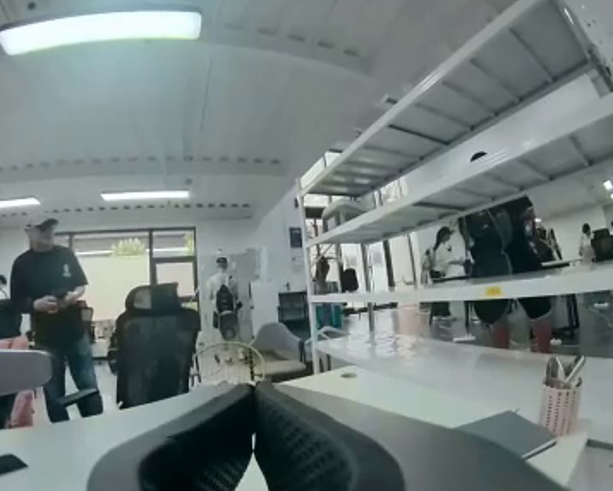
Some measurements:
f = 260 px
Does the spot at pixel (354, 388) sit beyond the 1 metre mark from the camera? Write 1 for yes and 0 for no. 0
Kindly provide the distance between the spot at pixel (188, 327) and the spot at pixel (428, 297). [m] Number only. 1.15
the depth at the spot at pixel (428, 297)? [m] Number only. 1.09
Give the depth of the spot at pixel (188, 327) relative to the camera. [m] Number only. 1.20
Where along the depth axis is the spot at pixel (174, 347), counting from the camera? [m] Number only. 1.16
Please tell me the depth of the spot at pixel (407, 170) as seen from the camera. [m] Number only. 2.00
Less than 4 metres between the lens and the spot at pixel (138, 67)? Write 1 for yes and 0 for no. 1
